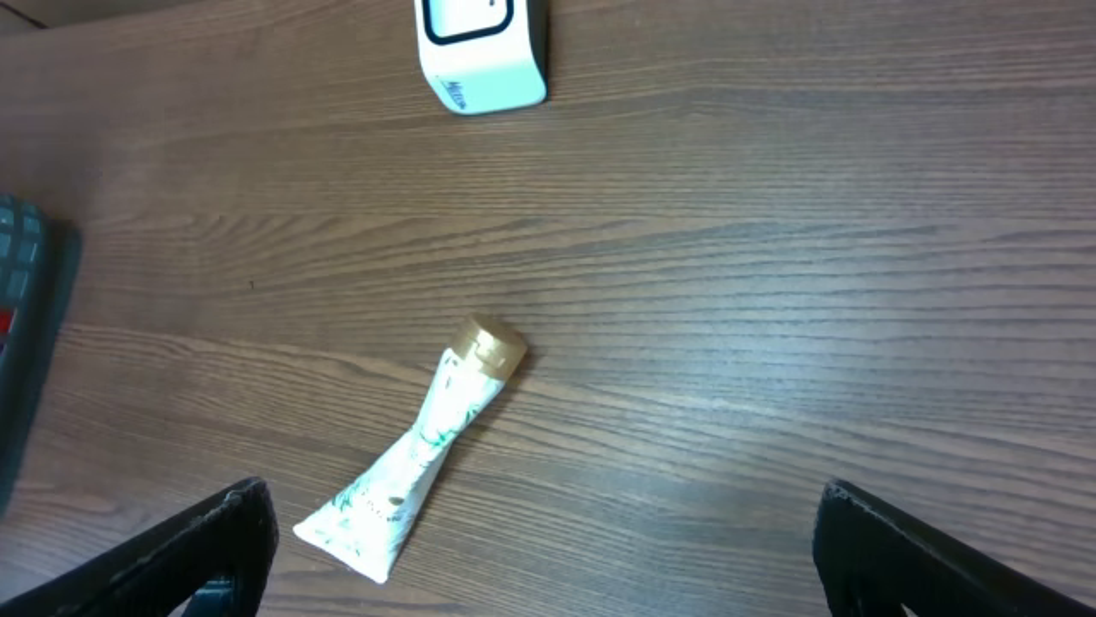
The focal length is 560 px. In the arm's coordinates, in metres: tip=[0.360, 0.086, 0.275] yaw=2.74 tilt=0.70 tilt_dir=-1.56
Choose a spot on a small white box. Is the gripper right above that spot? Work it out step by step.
Small white box: pixel (482, 35)
Spot straight below the gripper: (683, 445)
Gap right in the image ≈ -0.126 m
Gap up in the image ≈ 0.286 m
Image right, in the arm's axes = (cos(yaw), sin(yaw)) = (cos(2.74), sin(2.74)) = (-0.920, 0.391)
Image up, in the arm's axes = (-sin(yaw), cos(yaw)) = (-0.391, -0.920)
Move = gap right * image right + gap up * image up = -0.126 * (-0.920, 0.391) + 0.286 * (-0.391, -0.920) = (0.004, -0.312) m
New position = tip + move = (0.360, 0.086) + (0.004, -0.312) = (0.364, -0.226) m
Distance to move = sqrt(0.004^2 + (-0.312)^2) = 0.312 m
Lined up (within 0.02 m)? 0.312 >= 0.02, so no
